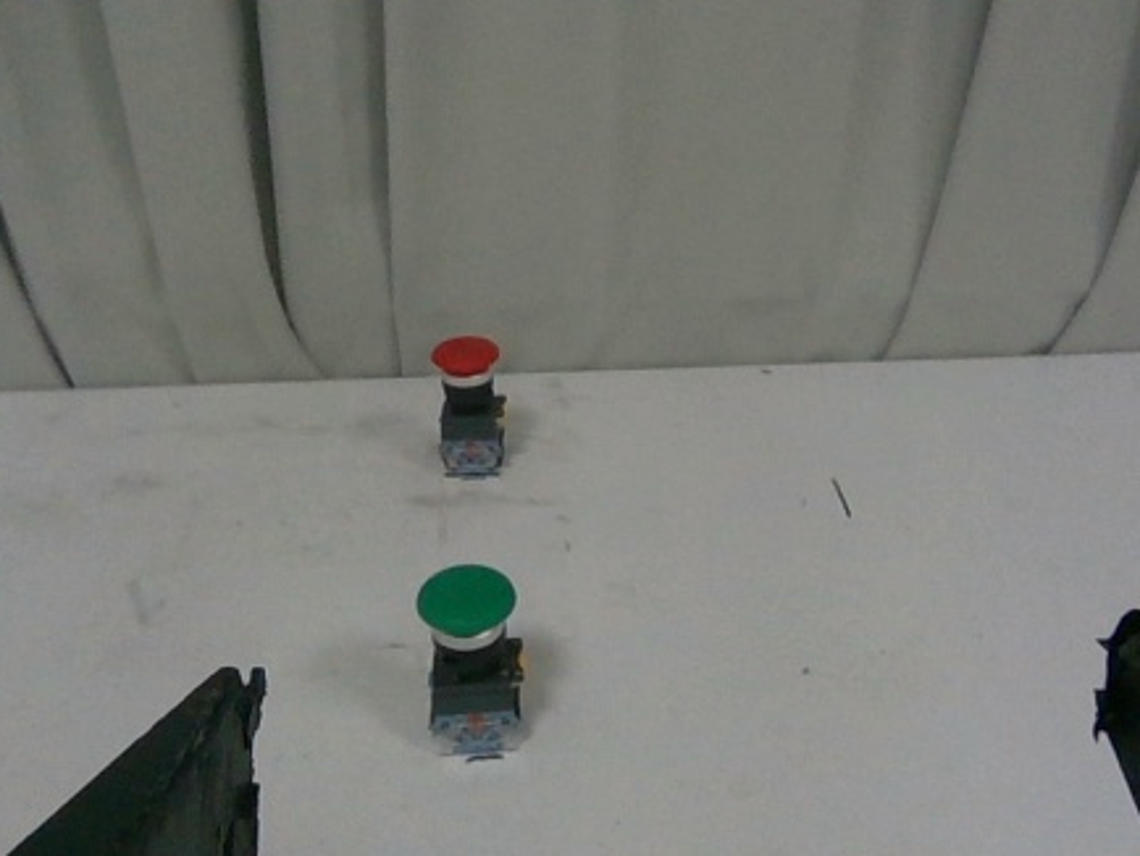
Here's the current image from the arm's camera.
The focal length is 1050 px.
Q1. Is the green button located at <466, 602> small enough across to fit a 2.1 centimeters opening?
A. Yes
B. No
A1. B

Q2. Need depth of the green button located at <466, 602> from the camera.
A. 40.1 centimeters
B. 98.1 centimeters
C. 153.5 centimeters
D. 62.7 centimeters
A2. A

